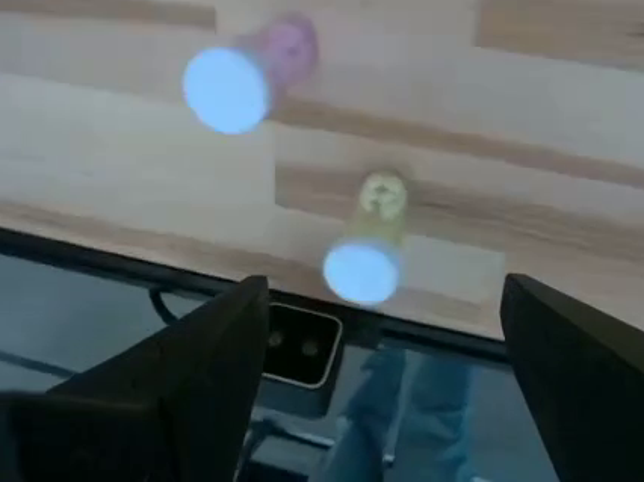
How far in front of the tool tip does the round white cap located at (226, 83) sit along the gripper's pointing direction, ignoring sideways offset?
Approximately 47 mm
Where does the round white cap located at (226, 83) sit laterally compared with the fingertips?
43 mm left
